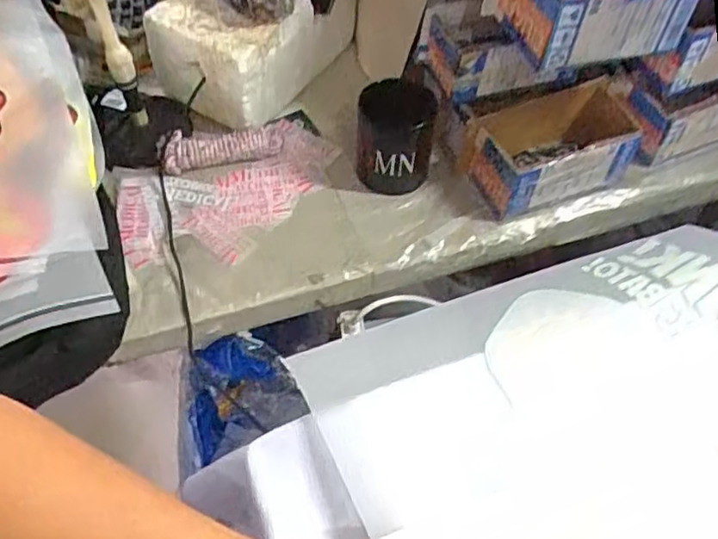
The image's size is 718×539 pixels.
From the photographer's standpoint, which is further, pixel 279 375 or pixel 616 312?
pixel 279 375

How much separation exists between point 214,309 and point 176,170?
0.195 meters

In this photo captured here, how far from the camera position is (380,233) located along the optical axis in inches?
27.38

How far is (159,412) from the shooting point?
139.3 centimetres

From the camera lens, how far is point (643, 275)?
1.723 feet

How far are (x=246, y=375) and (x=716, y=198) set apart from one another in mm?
583

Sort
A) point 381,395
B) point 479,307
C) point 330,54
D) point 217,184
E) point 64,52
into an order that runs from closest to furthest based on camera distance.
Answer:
1. point 381,395
2. point 479,307
3. point 64,52
4. point 217,184
5. point 330,54

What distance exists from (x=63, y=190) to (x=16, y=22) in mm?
200

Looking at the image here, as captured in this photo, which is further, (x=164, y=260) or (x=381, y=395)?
(x=164, y=260)

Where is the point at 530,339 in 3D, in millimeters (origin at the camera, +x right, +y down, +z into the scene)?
(124, 50, 479)

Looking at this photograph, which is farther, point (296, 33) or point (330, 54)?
point (330, 54)

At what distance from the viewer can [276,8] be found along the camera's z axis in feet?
2.283

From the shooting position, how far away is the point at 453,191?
0.751 metres

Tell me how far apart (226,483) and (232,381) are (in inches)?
10.02

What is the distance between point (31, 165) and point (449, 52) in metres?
0.423

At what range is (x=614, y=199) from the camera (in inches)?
28.83

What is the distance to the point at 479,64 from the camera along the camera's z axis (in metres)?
0.659

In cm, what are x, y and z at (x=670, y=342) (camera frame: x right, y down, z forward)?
(22.1, 5.2, 47.4)

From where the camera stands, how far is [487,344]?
0.476 meters

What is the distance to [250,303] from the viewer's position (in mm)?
648

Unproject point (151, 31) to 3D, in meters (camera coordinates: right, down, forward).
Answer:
(-0.233, -0.268, 0.750)

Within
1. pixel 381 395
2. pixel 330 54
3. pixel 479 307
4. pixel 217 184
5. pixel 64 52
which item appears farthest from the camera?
pixel 330 54

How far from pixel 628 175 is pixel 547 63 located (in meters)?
0.221
